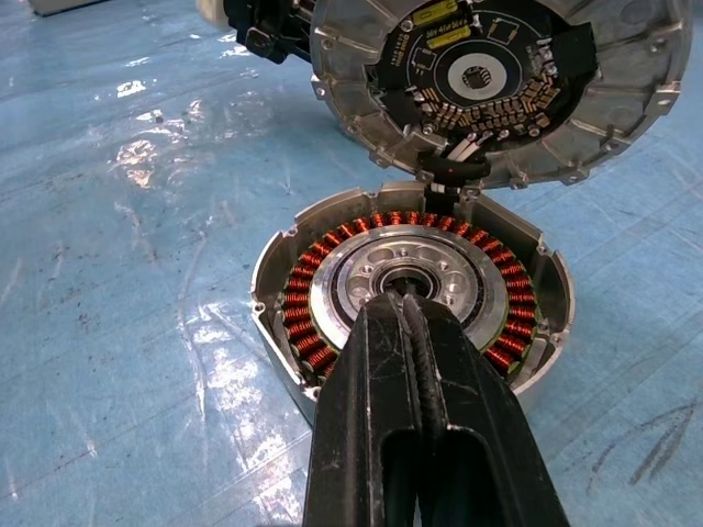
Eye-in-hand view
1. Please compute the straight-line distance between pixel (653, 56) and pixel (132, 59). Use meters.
It comes to 0.422 meters.
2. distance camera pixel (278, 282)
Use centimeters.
14.7 centimeters or so.
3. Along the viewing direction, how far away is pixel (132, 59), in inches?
Around 15.4 inches.
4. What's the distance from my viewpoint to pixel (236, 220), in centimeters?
Pixel (236, 220) sits about 21.2 centimeters away.
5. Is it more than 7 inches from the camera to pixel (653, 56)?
no
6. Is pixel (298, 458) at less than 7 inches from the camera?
yes
